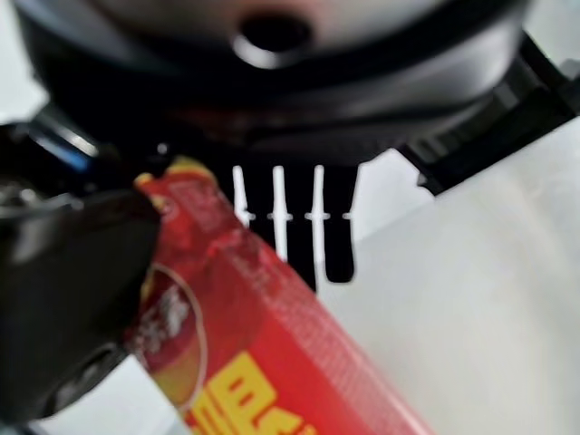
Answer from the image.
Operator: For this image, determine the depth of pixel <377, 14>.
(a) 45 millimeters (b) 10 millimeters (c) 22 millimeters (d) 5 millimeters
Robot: a
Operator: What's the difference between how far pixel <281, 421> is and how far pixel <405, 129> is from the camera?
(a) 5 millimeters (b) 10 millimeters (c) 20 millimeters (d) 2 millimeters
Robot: c
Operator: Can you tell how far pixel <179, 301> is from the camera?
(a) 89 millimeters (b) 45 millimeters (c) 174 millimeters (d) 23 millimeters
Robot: a
